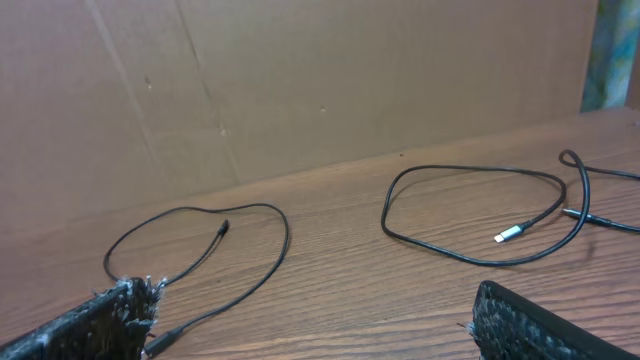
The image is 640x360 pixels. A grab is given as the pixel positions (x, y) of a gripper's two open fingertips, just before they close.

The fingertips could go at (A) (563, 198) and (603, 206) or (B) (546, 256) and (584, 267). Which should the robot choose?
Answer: A

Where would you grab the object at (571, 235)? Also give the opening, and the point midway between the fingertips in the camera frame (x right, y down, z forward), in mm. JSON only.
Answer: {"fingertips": [[566, 195], [598, 200]], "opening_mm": 28, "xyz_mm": [293, 22, 355]}

